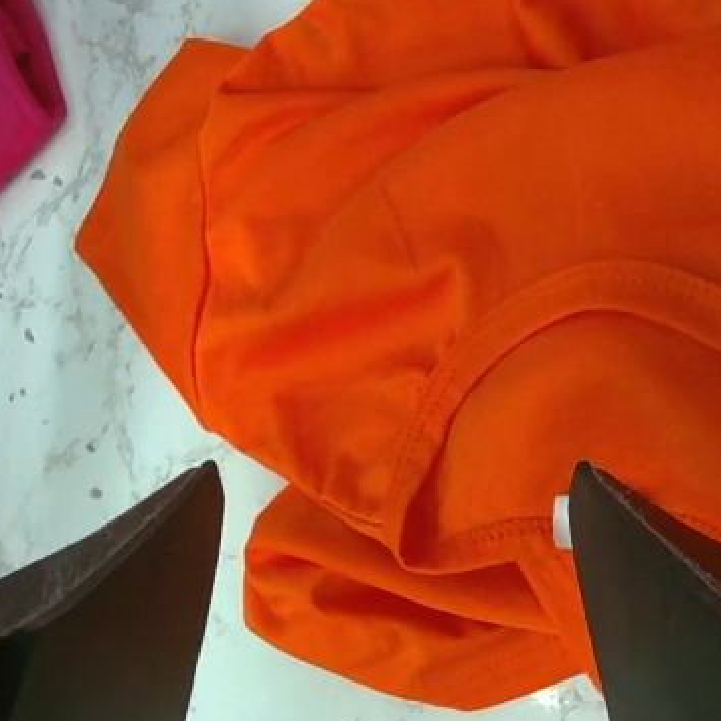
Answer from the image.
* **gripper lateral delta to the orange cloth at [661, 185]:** right by 7.2 centimeters
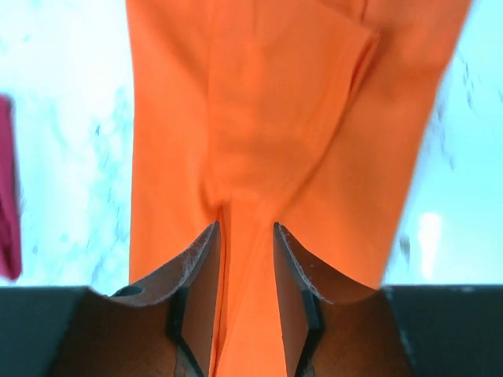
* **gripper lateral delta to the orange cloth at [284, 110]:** right by 2.7 centimeters
